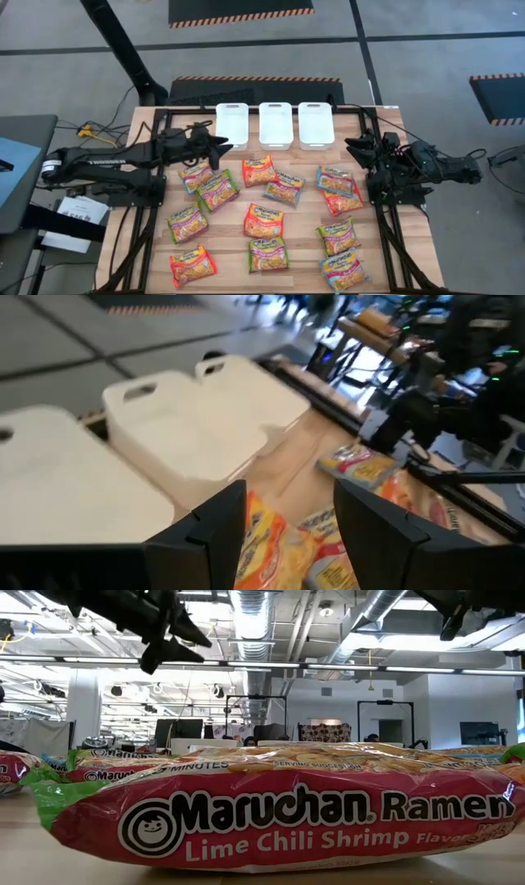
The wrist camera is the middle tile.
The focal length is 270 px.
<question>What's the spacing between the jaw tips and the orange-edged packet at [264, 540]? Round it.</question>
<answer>22 cm</answer>
